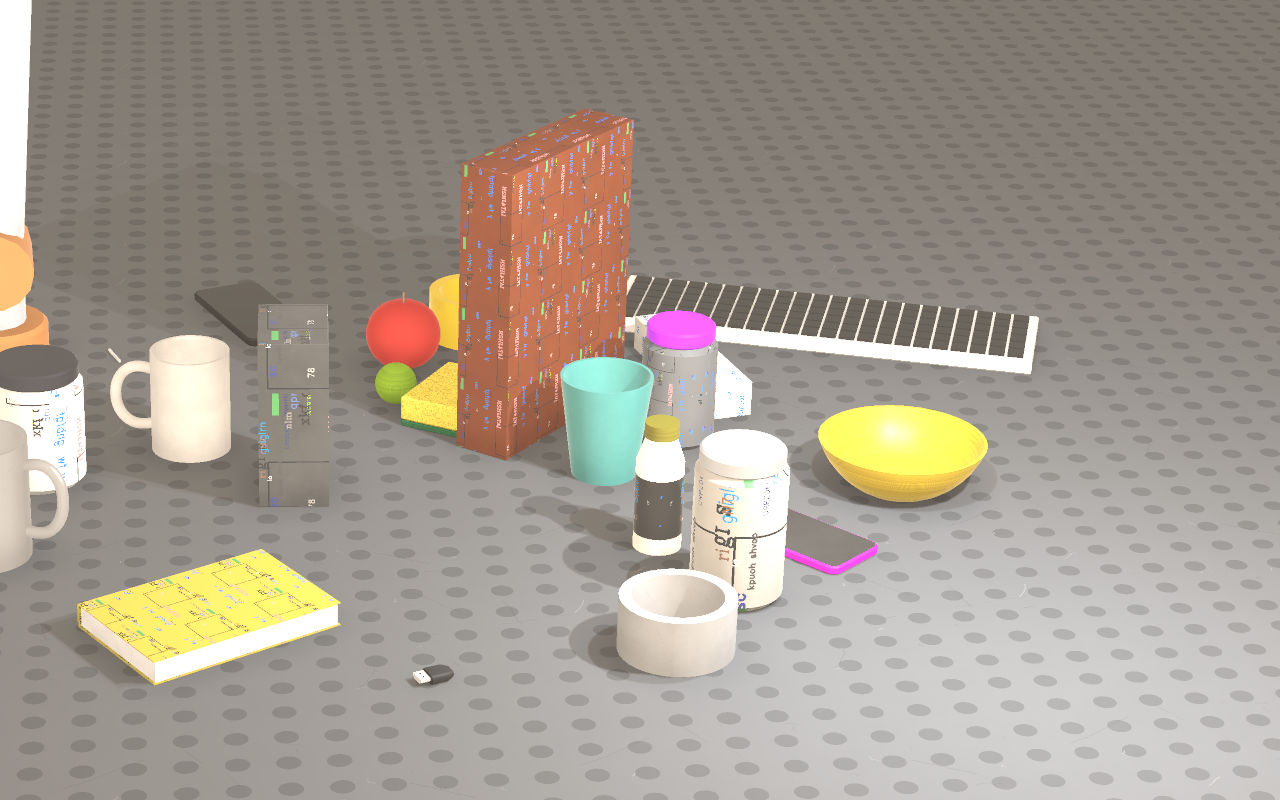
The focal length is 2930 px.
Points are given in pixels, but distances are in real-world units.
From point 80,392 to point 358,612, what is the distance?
36.2 cm

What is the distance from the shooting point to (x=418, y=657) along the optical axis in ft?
7.702

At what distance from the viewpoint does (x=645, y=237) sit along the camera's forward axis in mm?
3257

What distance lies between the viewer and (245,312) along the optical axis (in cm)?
298.5

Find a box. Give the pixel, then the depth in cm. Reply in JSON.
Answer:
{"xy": [539, 274], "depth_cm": 266.9}

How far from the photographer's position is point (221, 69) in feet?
12.350

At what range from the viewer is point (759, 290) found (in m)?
3.083

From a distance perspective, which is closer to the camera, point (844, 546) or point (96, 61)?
point (844, 546)

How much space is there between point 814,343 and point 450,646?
729 mm

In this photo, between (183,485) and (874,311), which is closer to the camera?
(183,485)

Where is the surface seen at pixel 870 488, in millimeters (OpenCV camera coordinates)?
(207, 79, 2626)

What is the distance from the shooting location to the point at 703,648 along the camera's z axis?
232.9 cm

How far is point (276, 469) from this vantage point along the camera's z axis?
257.5 centimetres

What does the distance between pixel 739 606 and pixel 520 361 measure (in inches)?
14.69

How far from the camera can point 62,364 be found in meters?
2.575

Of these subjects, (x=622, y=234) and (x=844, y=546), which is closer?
(x=844, y=546)

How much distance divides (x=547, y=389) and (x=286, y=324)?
283 millimetres

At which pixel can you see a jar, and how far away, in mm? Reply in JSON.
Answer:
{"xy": [741, 513], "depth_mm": 2400}

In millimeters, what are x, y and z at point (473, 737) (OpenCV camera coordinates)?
(-127, 258, 2235)
